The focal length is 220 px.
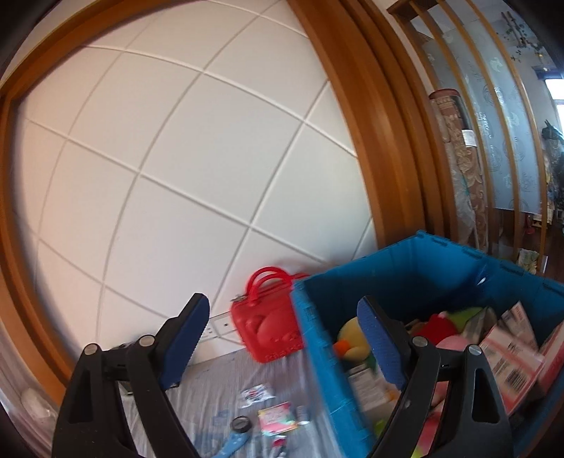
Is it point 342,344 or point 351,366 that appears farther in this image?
point 342,344

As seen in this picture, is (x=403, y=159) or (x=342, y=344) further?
(x=403, y=159)

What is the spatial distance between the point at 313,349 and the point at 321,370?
51 millimetres

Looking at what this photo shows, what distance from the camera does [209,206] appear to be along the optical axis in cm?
64.7

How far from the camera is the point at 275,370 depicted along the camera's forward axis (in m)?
0.59

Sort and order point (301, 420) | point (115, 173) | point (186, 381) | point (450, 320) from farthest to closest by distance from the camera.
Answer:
point (186, 381) > point (115, 173) > point (301, 420) > point (450, 320)

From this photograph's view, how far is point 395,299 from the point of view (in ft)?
1.81

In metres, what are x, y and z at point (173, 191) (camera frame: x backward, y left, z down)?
(-0.607, 0.334, -0.146)

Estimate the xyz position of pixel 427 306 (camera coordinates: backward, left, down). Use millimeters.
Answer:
(-490, -417, 195)

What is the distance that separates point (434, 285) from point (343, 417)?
18.57 inches

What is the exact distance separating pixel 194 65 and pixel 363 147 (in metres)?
0.66

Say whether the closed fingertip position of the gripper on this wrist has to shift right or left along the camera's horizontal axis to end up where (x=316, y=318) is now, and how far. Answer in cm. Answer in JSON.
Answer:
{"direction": "right", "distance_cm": 6.0}

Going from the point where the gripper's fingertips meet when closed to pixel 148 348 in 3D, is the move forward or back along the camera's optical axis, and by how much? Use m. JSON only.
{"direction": "back", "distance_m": 0.064}

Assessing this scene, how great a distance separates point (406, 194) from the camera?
2.227ft

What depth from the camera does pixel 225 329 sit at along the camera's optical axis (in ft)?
2.33

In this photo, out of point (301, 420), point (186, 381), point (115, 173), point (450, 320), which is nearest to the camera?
point (450, 320)

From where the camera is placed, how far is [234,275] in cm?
70.1

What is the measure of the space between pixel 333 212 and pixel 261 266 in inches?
12.64

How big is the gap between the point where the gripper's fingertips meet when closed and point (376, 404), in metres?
0.21

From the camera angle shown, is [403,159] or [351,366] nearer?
[351,366]

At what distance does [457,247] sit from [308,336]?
1.277ft

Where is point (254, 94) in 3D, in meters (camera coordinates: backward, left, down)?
(-0.619, 0.091, -0.489)

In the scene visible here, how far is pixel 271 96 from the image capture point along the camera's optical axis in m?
0.64

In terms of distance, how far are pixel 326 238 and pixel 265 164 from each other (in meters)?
0.34

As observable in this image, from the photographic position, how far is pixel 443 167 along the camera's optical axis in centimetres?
70.6

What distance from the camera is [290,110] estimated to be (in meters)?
0.66

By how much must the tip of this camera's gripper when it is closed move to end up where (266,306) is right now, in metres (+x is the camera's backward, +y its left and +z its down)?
(-0.467, 0.041, 0.160)
